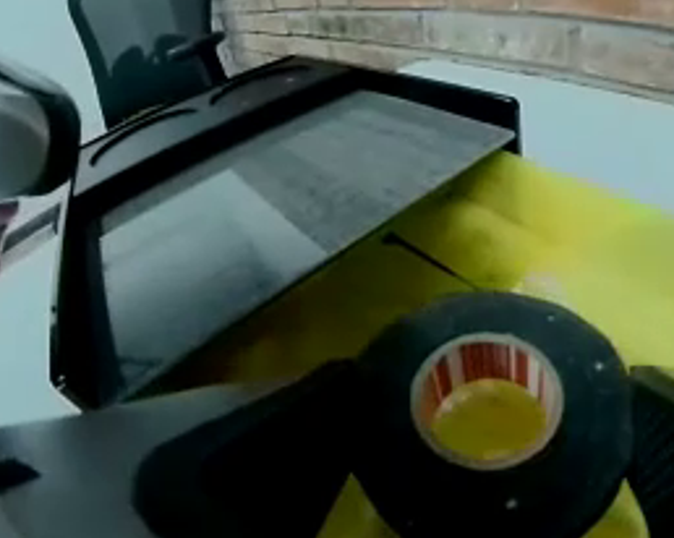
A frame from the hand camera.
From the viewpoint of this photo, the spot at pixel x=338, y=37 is 65.9 cm away.
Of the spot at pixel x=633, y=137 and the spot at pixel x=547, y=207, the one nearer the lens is the spot at pixel x=547, y=207.
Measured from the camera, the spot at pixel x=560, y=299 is 15.5 cm away.
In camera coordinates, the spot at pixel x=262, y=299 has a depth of 13.9 cm.
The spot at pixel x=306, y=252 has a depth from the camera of 14.9 cm.
